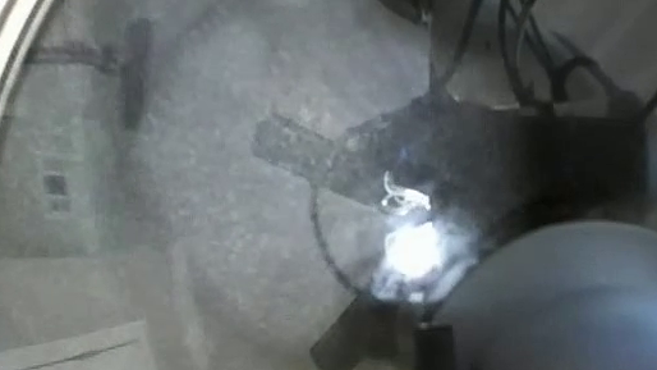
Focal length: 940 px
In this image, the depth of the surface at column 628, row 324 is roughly 5.7 inches.
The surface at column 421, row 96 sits 8.2 inches from the camera.
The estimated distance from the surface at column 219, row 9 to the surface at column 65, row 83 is 1.4 inches.
